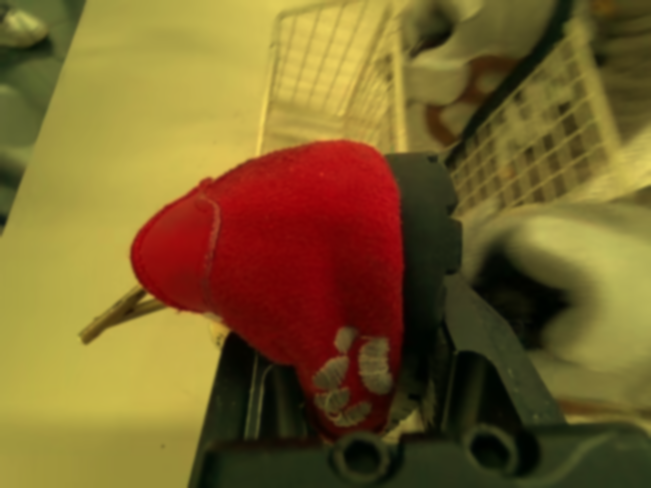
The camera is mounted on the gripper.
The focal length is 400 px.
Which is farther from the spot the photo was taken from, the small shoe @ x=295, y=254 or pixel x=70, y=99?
pixel x=70, y=99
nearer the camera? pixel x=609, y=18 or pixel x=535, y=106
pixel x=609, y=18
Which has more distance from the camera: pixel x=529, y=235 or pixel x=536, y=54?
pixel x=536, y=54
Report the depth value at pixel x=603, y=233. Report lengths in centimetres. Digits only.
8
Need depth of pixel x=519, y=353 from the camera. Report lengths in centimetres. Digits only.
6
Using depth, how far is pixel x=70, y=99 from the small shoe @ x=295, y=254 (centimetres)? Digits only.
33
